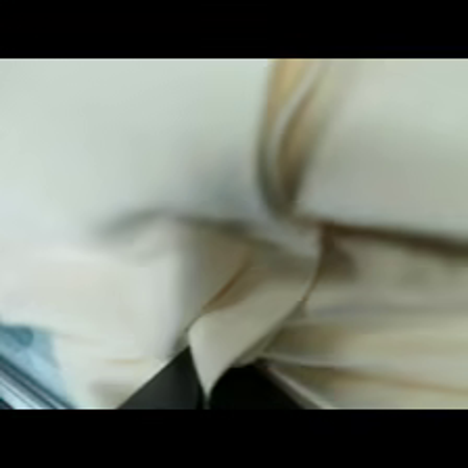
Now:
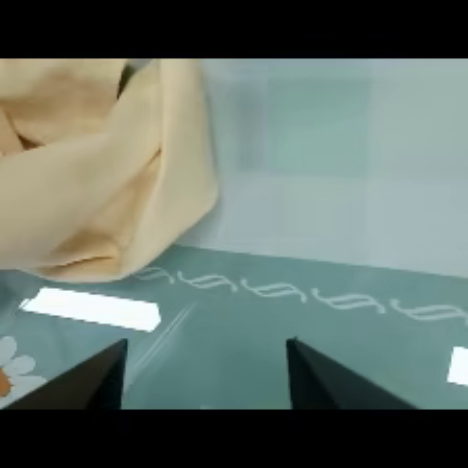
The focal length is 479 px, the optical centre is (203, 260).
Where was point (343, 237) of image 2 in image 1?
out of view
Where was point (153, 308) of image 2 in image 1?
out of view
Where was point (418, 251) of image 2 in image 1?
out of view
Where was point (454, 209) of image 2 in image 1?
out of view
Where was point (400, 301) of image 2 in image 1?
out of view
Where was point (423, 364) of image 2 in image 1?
out of view
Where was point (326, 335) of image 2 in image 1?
out of view
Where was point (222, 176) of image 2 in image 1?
out of view
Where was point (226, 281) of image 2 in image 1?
out of view
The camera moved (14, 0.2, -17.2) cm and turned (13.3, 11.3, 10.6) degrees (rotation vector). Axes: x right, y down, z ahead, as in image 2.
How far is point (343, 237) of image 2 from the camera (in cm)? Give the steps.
Match in image 1: out of view, so can't triangulate
Estimated depth ≈ 21.4 cm
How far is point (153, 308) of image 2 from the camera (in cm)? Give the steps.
Match in image 1: out of view, so can't triangulate
Estimated depth ≈ 27.5 cm
